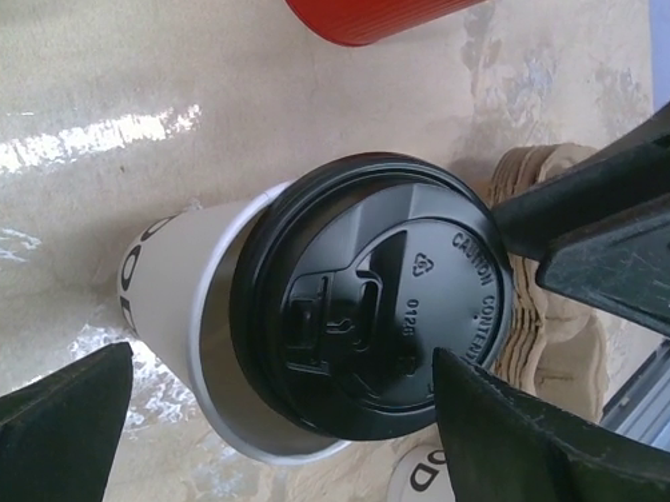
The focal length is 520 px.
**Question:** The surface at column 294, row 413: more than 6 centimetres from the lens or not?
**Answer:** yes

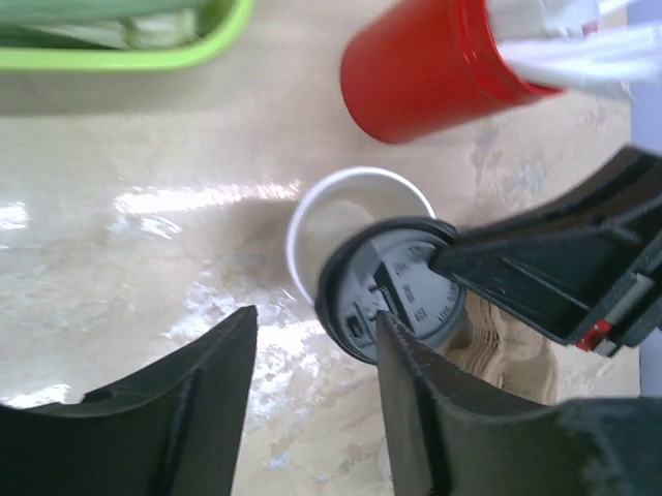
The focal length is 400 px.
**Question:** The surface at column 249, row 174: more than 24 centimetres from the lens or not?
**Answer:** yes

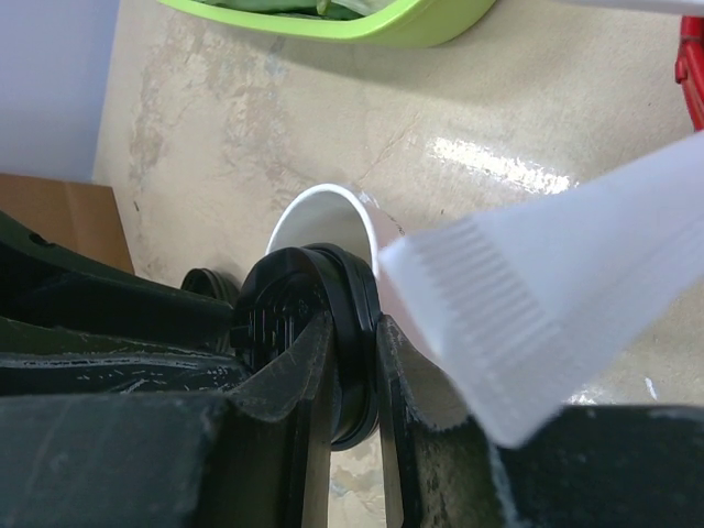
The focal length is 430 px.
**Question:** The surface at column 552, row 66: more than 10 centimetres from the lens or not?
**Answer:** yes

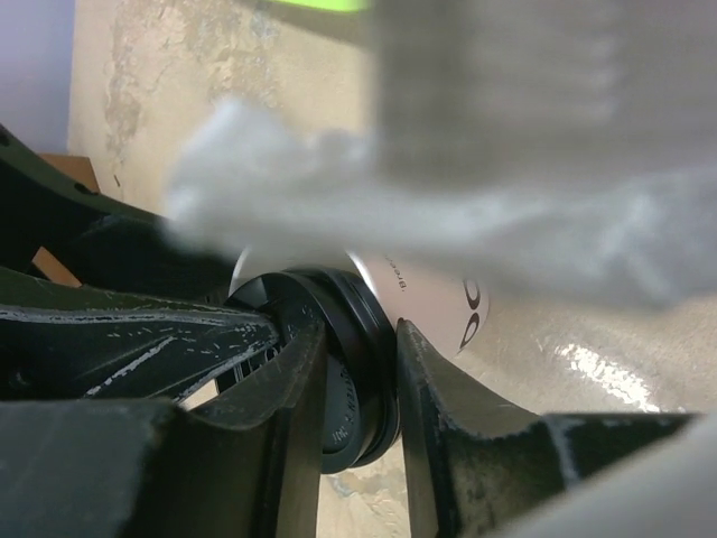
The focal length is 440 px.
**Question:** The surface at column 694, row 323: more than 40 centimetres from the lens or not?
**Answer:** no

